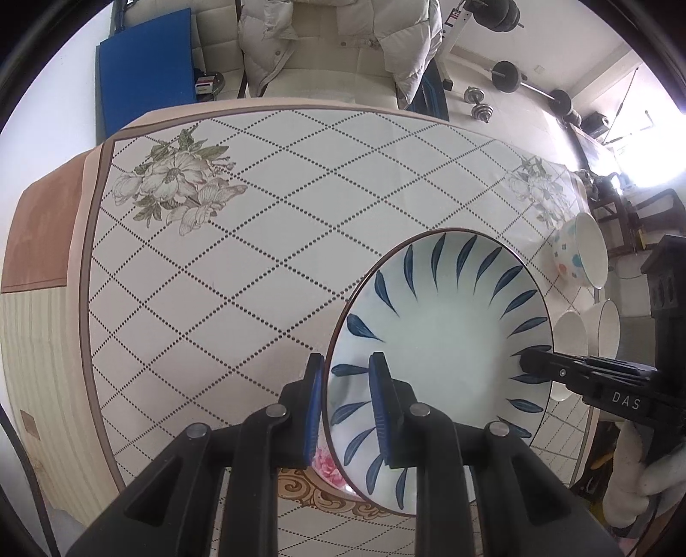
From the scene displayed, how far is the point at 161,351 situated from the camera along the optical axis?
217 millimetres

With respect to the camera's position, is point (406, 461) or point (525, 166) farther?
point (525, 166)

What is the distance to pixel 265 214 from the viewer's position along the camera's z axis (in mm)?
247

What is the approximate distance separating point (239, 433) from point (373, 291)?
9.0cm

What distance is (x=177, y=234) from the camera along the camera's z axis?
231 mm

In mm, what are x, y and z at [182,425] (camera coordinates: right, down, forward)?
(-172, 142, 211)

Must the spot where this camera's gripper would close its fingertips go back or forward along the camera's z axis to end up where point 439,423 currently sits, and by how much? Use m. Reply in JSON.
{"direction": "back", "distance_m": 0.064}

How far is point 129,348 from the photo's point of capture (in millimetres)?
210

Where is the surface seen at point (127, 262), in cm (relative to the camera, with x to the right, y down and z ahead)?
(-24.3, -3.2, 21.9)

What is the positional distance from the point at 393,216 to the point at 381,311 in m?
0.160

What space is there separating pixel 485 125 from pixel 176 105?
1.603 metres

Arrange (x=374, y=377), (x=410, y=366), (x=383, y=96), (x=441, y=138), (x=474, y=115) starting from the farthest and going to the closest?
(x=474, y=115), (x=383, y=96), (x=441, y=138), (x=410, y=366), (x=374, y=377)

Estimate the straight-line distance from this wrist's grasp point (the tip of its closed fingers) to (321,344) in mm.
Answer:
116

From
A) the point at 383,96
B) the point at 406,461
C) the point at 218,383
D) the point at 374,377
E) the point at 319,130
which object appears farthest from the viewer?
the point at 383,96

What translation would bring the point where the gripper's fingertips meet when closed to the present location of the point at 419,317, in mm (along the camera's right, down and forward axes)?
(45, -19, 20)

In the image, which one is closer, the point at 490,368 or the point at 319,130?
the point at 490,368

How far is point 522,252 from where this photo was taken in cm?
29.2

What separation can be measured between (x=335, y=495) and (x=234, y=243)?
0.291 meters

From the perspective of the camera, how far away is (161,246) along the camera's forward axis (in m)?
0.227

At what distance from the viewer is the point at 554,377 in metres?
0.134

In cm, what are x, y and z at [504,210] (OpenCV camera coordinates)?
(21.5, -10.8, 29.4)

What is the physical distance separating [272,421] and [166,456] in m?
0.035

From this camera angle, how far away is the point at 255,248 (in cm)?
24.3

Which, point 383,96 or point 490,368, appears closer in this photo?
point 490,368

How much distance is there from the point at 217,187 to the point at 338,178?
0.131 m

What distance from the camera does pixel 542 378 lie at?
0.489ft

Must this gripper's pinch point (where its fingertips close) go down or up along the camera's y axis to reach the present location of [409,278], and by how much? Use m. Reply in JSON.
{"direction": "up", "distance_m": 0.042}
